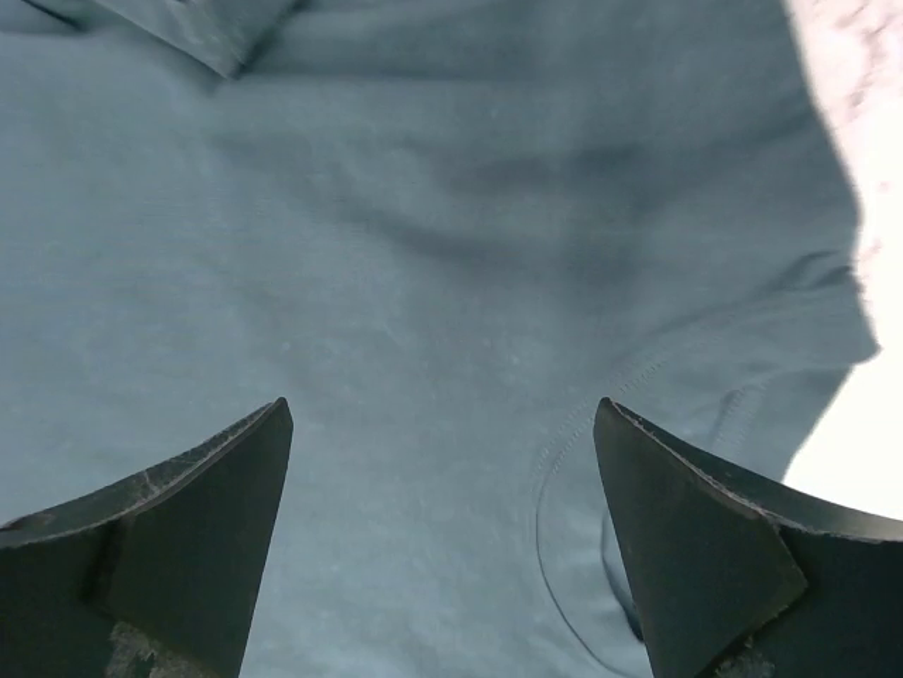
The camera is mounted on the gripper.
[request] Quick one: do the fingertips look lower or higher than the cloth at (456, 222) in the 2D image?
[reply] Lower
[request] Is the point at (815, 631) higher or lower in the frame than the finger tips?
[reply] Lower
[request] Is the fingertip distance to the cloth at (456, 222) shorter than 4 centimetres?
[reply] Nope
